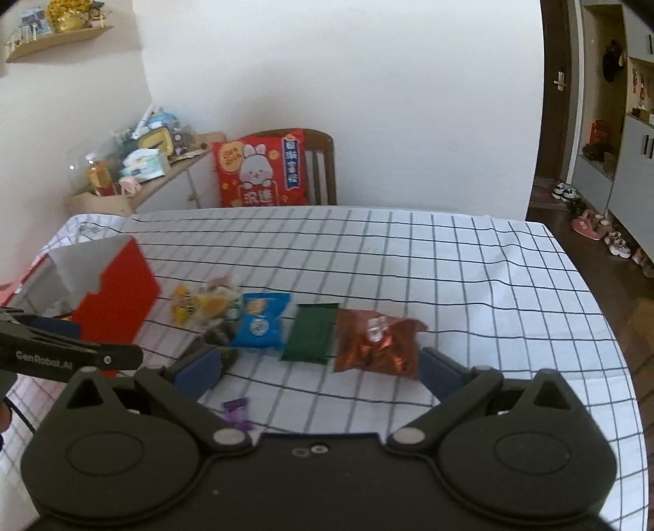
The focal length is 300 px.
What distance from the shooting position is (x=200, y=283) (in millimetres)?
443

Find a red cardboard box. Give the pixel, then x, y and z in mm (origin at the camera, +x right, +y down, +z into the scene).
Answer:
(117,298), at (-271, 27, 338)

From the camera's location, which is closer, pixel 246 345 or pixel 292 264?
pixel 246 345

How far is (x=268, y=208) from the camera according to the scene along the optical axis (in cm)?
60.3

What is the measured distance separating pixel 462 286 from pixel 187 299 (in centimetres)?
36.6

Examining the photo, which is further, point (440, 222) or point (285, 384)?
point (440, 222)

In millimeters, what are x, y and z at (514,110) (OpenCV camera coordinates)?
(700, -610, 811)

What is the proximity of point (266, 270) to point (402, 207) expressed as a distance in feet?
2.912

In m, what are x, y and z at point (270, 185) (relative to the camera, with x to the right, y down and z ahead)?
(-0.184, -0.336, 1.059)

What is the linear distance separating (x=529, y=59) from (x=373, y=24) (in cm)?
56.9

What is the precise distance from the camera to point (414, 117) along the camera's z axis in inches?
37.16

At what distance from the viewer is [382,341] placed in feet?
0.886

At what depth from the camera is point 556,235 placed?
161.2cm

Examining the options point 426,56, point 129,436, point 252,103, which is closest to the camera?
point 129,436

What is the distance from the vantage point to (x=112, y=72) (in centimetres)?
77.4

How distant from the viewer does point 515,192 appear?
1016 mm

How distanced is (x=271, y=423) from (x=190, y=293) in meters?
0.218

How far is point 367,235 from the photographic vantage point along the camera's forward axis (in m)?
0.485
